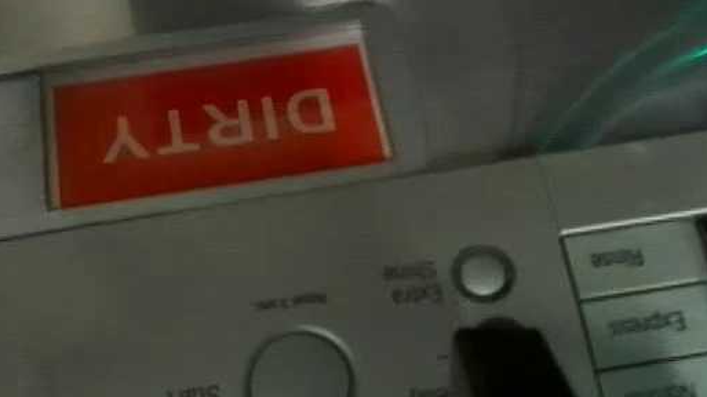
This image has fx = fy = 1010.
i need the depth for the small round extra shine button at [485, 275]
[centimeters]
21.1 cm
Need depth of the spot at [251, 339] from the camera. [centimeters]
20.4 cm
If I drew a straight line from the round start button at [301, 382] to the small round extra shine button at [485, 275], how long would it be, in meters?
0.045 m
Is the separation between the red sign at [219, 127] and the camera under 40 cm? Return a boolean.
true
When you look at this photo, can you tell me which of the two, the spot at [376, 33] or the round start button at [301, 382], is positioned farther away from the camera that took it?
the spot at [376, 33]
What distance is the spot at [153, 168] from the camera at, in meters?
0.230 m
